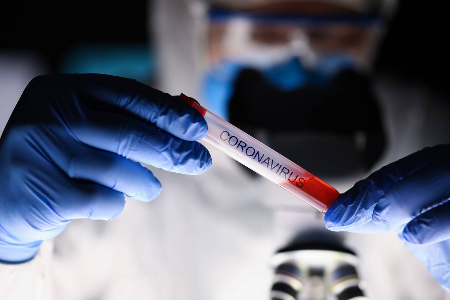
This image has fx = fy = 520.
Input: Range to the blue surgical mask at (273, 76)?
Output: It's about 18.0 inches away.
Input: Of pixel (415, 116) and the glass test tube at (265, 161), which lies nearer to the camera?
Output: The glass test tube at (265, 161) is closest.
Input: What depth would a depth sensor at the camera report for pixel (332, 251)?
Output: The depth is 13.7 inches.
Input: i need the depth for pixel (20, 178)
Output: 11.7 inches from the camera.
Input: Could you work out the distance between pixel (332, 251) and the glass test tube at (265, 161)?
Output: Straight line: 3.6 inches.
Input: Q: distance between the blue surgical mask at (273, 76) and pixel (415, 116)?
Output: roughly 6.0 inches
